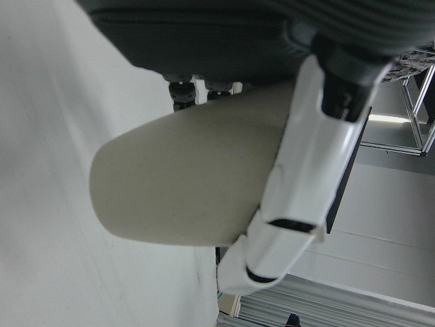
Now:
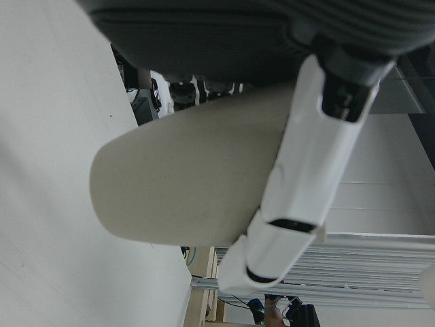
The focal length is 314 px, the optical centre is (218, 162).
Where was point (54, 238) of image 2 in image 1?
[149, 266]
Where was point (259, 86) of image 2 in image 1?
on the gripper
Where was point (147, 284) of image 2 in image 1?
[189, 315]
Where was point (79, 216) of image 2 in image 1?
[167, 247]
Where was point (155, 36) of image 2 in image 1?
on the gripper
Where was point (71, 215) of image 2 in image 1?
[163, 246]
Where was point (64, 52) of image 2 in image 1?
hidden
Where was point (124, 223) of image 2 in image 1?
moved
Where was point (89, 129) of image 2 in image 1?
hidden
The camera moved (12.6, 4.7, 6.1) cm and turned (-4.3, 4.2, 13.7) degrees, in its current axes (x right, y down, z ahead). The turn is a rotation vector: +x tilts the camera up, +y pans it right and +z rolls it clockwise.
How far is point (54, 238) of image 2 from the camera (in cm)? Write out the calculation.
In image 1: (149, 266)
Lens distortion: small
Corrected for the turn = (149, 266) rotated by (4.3, -4.2, -13.7) degrees = (150, 258)
Disparity in x = 150 - 54 = 96 px
Pixels from centre = 150 - 218 = -68 px
Depth = (focal length · move right - pixels from centre · move ahead) / disparity = (314 · 12.6 - (-68) · 6.1) / 96 = (3956.4 - (-414.8)) / 96 = 4371.2 / 96 = 45.5 cm
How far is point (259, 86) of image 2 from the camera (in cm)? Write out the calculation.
In image 1: it moves with the camera, so can't triangulate
Depth ≈ 11.6 cm
